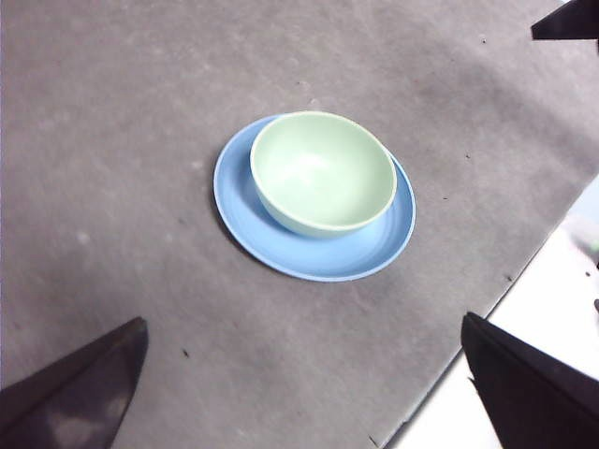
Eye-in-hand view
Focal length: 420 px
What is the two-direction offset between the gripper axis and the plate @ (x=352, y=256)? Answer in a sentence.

In the gripper's frame, pointing the fingers straight at the plate @ (x=352, y=256) calls for a shift of 4 centimeters to the right and 10 centimeters down.

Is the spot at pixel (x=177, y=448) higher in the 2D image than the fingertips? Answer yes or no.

No.

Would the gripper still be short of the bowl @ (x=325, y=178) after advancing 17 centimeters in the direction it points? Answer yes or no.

Yes.

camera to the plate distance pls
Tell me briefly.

About 40 centimeters.

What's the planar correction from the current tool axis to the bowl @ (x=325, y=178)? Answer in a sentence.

In the end effector's frame, pointing the fingers straight at the bowl @ (x=325, y=178) calls for a shift of 2 centimeters to the right and 4 centimeters down.

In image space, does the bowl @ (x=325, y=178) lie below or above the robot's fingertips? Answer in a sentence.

The bowl @ (x=325, y=178) appears above the robot's fingertips in the photo.

